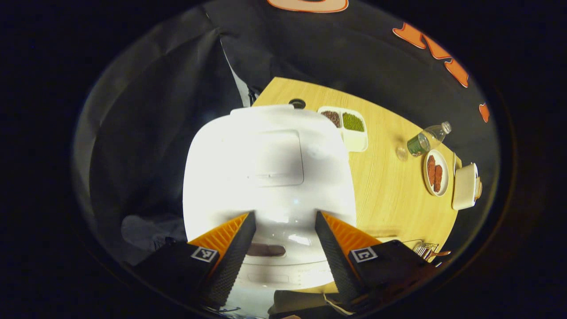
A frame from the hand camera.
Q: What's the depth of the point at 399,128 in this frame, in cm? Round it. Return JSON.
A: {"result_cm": 46}
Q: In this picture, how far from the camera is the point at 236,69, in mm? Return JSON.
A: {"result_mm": 636}
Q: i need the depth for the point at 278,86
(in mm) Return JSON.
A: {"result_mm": 533}
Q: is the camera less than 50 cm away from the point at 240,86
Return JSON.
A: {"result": false}
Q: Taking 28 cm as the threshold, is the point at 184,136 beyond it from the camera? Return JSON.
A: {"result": true}
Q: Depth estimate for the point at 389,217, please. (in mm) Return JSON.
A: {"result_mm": 349}
